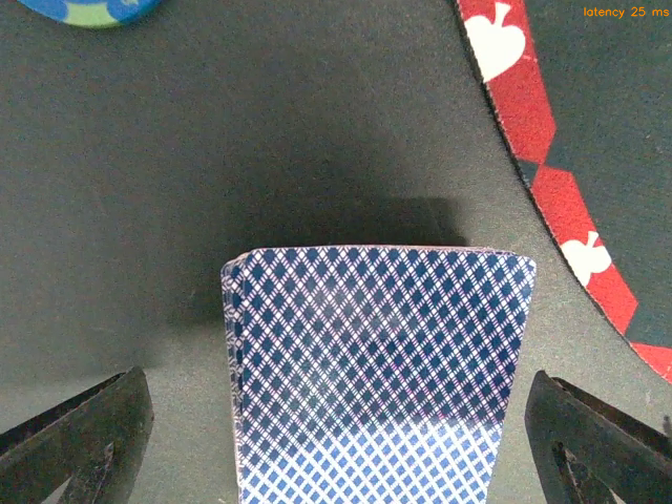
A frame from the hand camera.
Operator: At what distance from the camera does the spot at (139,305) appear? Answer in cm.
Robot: 10.2
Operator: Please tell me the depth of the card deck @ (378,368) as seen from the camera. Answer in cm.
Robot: 8.8
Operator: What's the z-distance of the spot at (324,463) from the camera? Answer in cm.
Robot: 9.3
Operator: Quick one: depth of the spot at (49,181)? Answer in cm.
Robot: 9.0
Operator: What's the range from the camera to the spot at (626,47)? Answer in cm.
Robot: 9.2
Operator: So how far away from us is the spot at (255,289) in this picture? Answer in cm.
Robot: 8.0
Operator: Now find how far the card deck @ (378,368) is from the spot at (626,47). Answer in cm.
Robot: 9.1
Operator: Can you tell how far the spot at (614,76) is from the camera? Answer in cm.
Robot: 9.3
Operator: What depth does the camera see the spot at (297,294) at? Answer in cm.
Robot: 8.2
